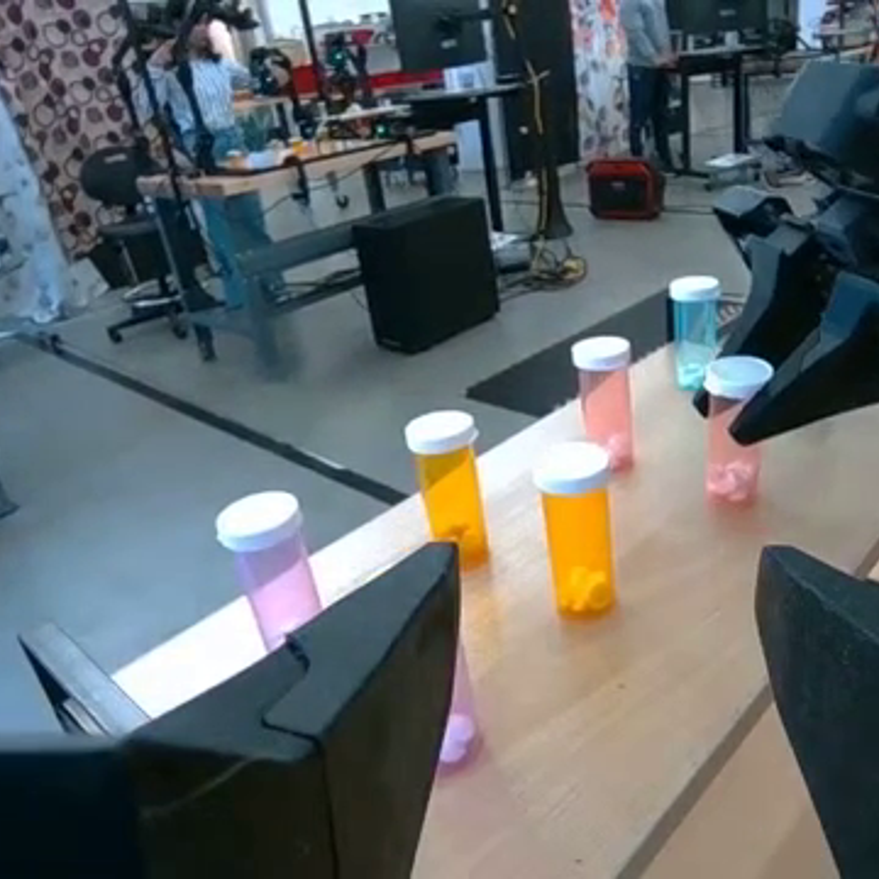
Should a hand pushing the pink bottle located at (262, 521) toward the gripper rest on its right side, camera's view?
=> no
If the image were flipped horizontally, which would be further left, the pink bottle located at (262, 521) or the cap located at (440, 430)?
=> the cap
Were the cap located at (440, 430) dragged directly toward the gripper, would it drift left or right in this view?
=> right
